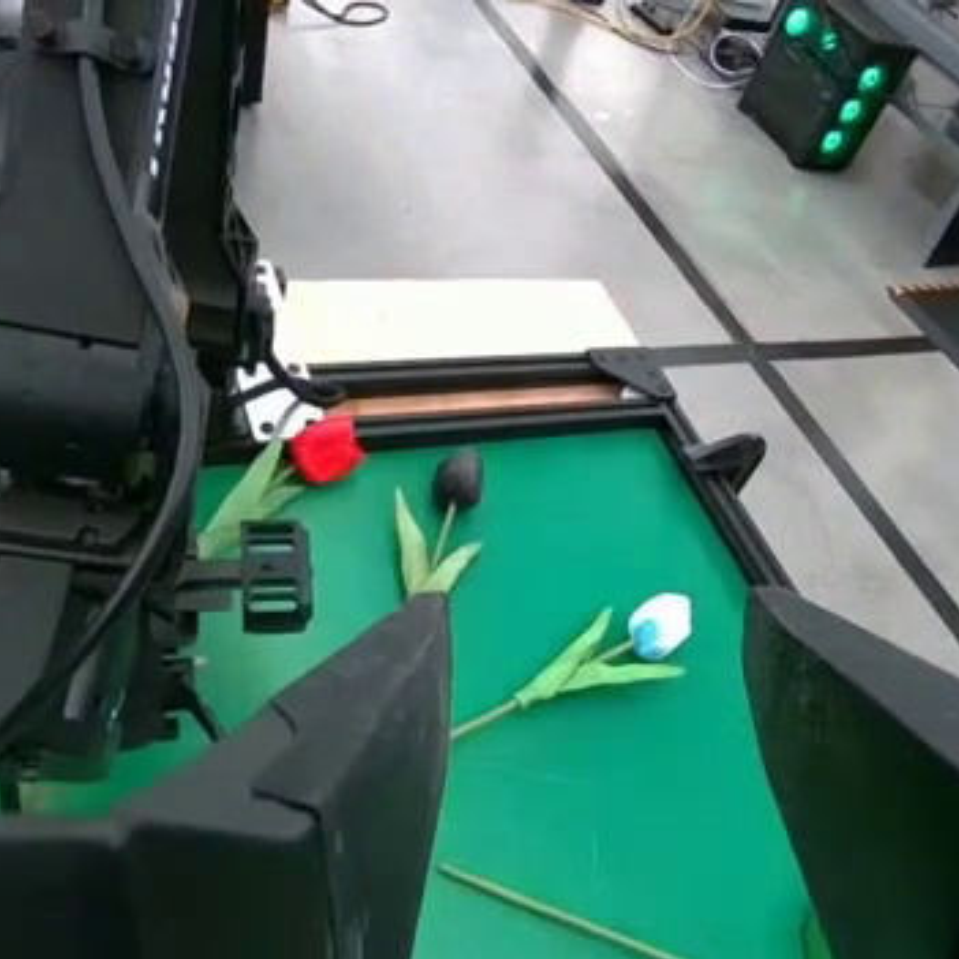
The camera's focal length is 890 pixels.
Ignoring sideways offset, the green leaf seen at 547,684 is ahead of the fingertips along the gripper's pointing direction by 360 mm.
